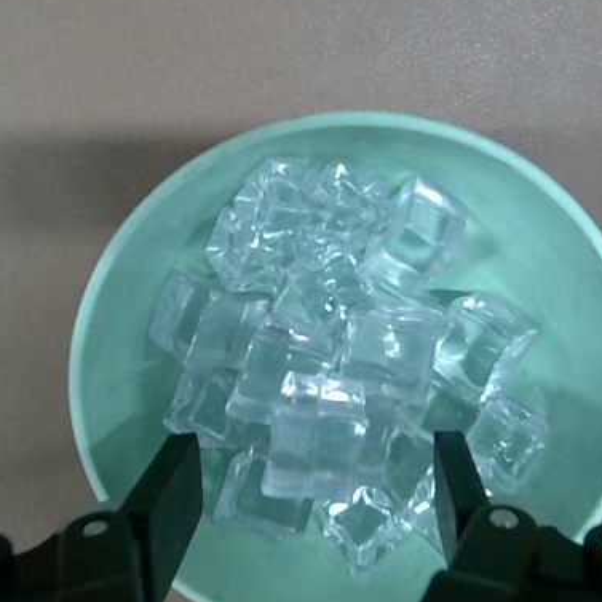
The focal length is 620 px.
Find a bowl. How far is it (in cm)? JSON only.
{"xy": [538, 253], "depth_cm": 16.1}
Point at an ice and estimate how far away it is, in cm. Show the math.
Location: (280, 519)
Endpoints: (225, 480), (310, 509)
Span in pixels = sqrt((310 - 225)^2 + (509 - 480)^2) = 90 px
True span: about 2.6 cm
Distance = focal length * true span / span in pixels = 620 * 2.6 / 90 = 17.9 cm
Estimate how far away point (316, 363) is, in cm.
17.3
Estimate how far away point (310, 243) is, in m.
0.167
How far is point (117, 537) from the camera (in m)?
0.109
